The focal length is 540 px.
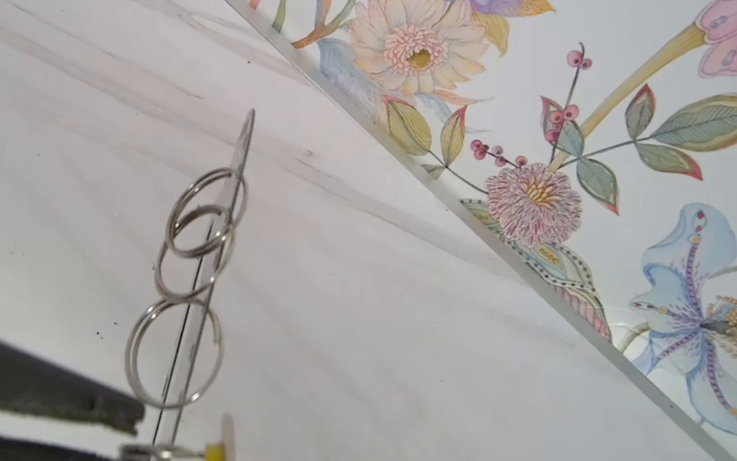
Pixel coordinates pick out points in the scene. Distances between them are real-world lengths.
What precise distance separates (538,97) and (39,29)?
0.473 meters

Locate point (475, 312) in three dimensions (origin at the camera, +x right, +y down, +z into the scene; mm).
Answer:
(91, 69, 551)

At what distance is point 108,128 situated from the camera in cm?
42.9

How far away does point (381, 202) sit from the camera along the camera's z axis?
55.6cm

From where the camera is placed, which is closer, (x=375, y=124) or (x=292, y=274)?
(x=292, y=274)

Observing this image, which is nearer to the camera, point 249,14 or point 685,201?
point 685,201

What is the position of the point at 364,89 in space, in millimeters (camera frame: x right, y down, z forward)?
(-10, -151, 633)

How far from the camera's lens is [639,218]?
590 mm

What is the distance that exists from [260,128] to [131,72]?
13.4 centimetres

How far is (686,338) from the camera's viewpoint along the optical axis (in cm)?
63.5

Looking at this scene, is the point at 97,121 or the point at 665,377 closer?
the point at 97,121

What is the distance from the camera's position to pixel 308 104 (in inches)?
22.46

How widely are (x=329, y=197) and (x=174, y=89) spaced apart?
7.02 inches

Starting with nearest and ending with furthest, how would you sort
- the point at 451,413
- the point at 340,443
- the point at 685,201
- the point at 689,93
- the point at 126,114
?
the point at 340,443, the point at 126,114, the point at 451,413, the point at 689,93, the point at 685,201

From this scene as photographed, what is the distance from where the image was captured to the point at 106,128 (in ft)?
1.403

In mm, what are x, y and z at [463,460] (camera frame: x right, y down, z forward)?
(67, 168, 467)

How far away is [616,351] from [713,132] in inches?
8.86

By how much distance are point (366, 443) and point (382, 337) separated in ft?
0.283

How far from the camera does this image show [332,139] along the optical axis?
564 mm

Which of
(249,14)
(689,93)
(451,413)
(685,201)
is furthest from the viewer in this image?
(249,14)

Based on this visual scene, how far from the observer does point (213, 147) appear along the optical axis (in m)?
0.480

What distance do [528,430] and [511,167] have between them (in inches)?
9.42

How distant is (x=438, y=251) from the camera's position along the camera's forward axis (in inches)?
22.18
